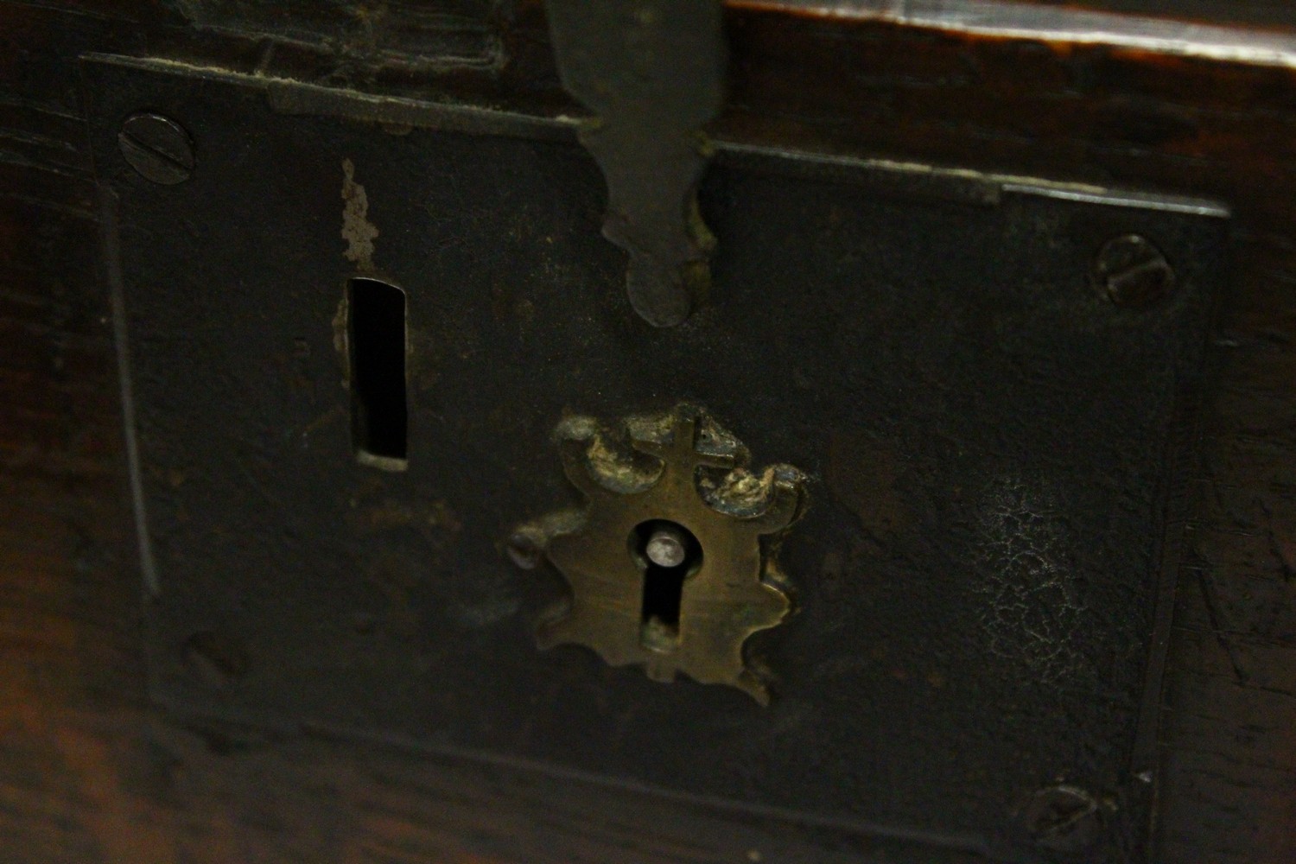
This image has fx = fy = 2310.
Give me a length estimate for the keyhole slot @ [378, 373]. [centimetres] 2.8 cm
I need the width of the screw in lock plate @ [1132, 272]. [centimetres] 1.1 cm
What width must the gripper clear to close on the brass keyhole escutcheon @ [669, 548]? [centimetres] 3.9 cm
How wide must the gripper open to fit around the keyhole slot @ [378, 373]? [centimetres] 0.8 cm
